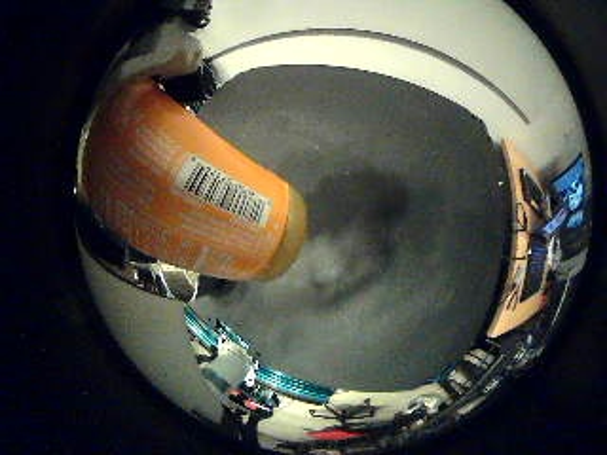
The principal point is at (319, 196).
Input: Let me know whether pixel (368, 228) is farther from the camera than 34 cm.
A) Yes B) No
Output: B) No
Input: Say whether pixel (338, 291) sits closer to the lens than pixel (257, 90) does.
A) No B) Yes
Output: B) Yes
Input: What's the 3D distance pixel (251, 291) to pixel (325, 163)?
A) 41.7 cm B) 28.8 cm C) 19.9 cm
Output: B) 28.8 cm
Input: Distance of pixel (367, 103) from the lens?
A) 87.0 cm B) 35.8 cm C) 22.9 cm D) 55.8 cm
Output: B) 35.8 cm
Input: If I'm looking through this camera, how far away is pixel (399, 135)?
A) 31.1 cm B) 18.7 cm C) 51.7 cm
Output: A) 31.1 cm
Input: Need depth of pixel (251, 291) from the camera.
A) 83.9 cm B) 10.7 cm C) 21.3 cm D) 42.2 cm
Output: C) 21.3 cm
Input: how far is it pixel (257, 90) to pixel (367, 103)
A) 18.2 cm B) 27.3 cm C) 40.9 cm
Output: C) 40.9 cm
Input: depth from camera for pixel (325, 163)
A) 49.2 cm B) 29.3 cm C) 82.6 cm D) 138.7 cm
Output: B) 29.3 cm
